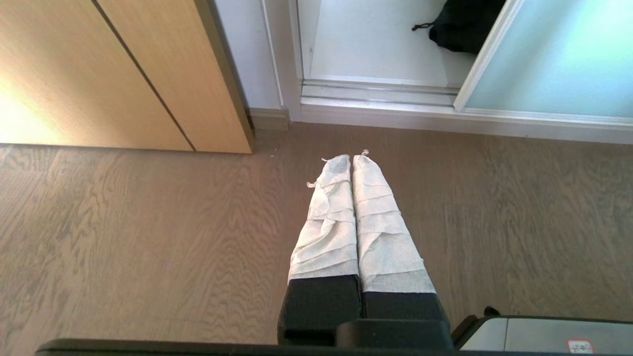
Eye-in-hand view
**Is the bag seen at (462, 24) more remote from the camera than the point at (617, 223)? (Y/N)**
Y.

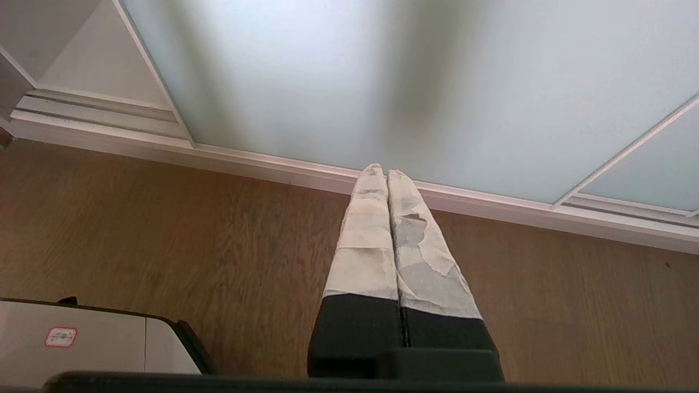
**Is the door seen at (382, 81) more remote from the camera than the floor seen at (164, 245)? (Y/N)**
N.

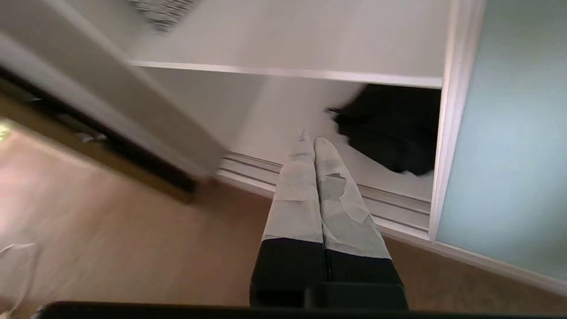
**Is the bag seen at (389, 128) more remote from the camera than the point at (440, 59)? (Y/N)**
Y.

